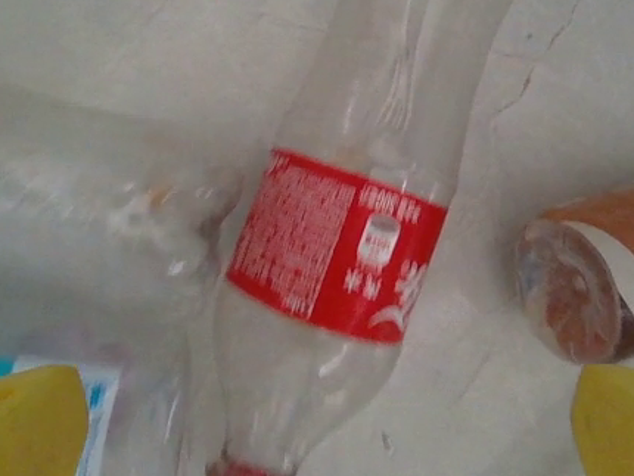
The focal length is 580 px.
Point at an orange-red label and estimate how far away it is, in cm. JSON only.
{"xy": [335, 249], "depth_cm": 16.3}
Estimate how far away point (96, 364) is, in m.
0.16
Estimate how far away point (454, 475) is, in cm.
24.3
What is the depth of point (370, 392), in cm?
18.3
